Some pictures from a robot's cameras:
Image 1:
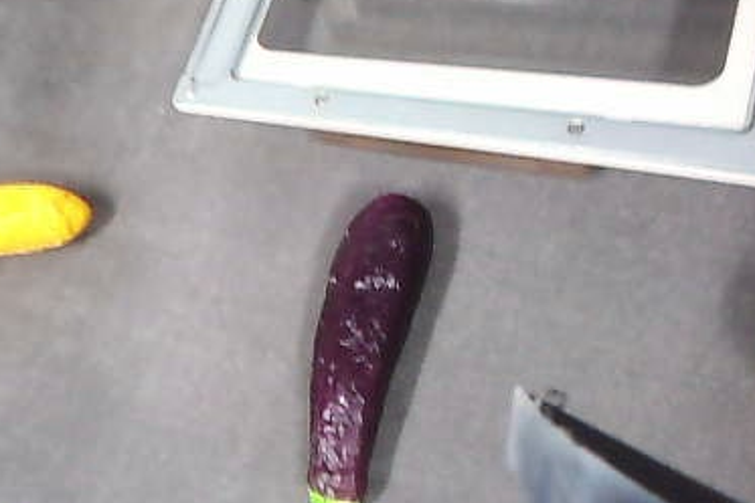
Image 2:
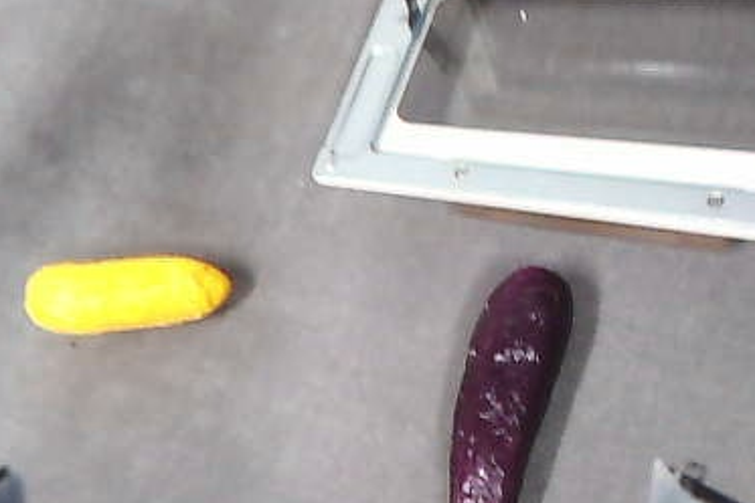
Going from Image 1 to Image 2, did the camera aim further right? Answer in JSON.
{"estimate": "no"}
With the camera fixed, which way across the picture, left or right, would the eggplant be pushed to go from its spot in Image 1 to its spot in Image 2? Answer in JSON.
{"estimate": "right"}
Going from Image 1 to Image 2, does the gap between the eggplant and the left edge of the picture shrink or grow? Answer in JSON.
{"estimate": "grow"}
